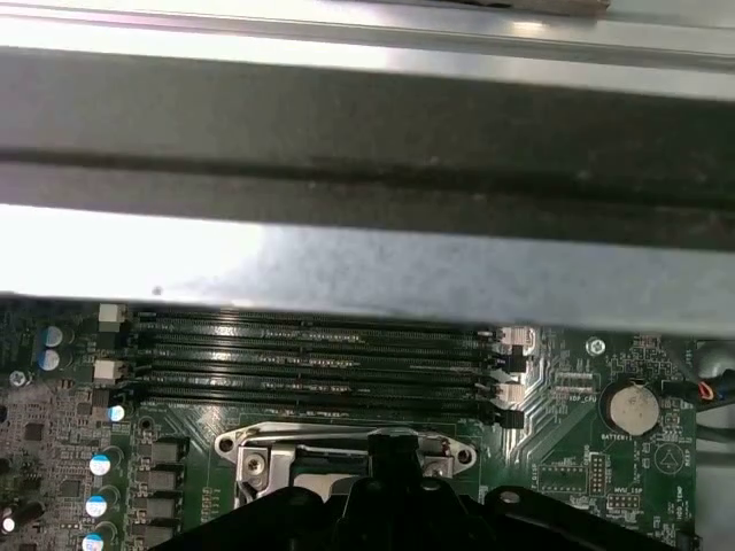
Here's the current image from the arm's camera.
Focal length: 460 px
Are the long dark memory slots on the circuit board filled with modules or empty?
Empty
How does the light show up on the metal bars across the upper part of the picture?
It makes bright, washed-out reflections, strongest on the left side.
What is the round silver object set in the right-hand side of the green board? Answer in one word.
Battery
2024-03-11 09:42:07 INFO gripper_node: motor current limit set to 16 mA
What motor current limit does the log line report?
The log line reports a motor current limit of 16 mA.
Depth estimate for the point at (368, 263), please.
~1.3 in
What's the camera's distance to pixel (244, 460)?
~6.8 in
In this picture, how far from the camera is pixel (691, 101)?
~1.4 in
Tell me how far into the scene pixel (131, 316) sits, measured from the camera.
~6.6 in
